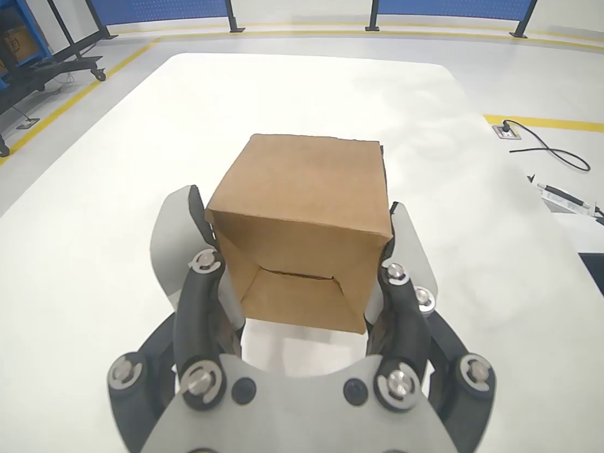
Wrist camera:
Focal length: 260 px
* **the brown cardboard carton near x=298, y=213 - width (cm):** 7
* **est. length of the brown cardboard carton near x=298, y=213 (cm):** 11
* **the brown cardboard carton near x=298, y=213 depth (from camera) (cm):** 11
